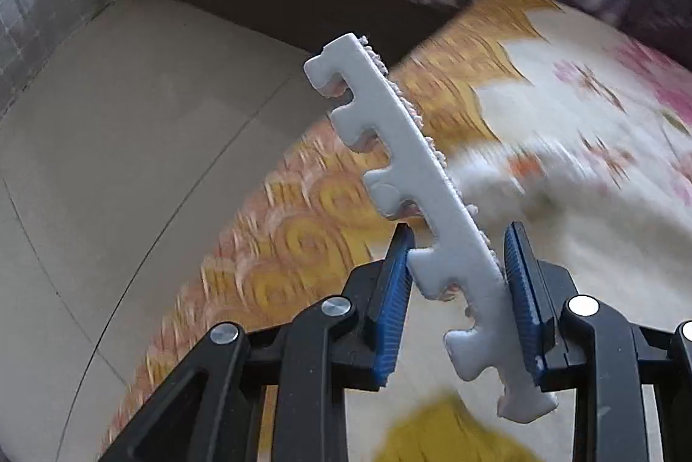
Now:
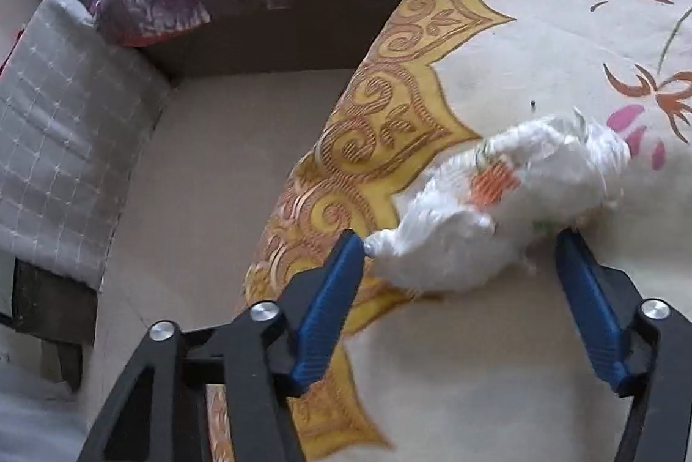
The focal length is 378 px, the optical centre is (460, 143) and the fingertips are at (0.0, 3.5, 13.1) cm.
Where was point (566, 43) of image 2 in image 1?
[560, 111]
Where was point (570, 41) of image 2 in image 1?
[563, 111]
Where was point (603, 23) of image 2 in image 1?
[584, 108]
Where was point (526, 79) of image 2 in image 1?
[534, 123]
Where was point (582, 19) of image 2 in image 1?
[572, 100]
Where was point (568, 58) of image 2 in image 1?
[561, 120]
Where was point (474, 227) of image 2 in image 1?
[514, 190]
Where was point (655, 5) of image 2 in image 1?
[616, 109]
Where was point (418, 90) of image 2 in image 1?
[461, 100]
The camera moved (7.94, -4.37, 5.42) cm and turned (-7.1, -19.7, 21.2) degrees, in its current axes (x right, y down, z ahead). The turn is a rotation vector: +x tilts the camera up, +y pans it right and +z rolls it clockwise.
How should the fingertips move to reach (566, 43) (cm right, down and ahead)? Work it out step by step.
Same point in image 1: (560, 111)
Lens distortion: small
Corrected for the turn = (560, 111) rotated by (7.1, 19.7, -21.2) degrees = (688, -14)
Disparity in x = 688 - 566 = 122 px
Pixels from centre = 688 - 460 = 228 px
Depth = (focal length * move right - pixels from centre * move ahead) / disparity = (378 * 7.94 - 228 * 5.42) / 122 = (3001.32 - 1235.76) / 122 = 1765.56 / 122 = 14.5 cm
Right of the camera: about 4.3 cm
Down from the camera: about -4.0 cm
Offset = (right, down, depth) - fingertips = (4.3, -4.0, 14.5) - (0.0, 3.5, 13.1) = (4.3, -7.5, 1.4) cm
If I closed now, would that point be between the fingertips? no
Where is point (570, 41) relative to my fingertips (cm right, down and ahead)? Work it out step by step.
Same point in image 1: (563, 111)
Lens distortion: small
Corrected for the turn = (563, 111) rotated by (7.1, 19.7, -21.2) degrees = (692, -15)
Disparity in x = 692 - 570 = 122 px
Pixels from centre = 692 - 460 = 232 px
Depth = (focal length * move right - pixels from centre * move ahead) / disparity = (378 * 7.94 - 232 * 5.42) / 122 = (3001.32 - 1257.44) / 122 = 1743.88 / 122 = 14.3 cm
Right of the camera: about 4.4 cm
Down from the camera: about -4.1 cm
Offset = (right, down, depth) - fingertips = (4.4, -4.1, 14.3) - (0.0, 3.5, 13.1) = (4.4, -7.6, 1.2) cm
If I closed now, would that point be between the fingertips? no
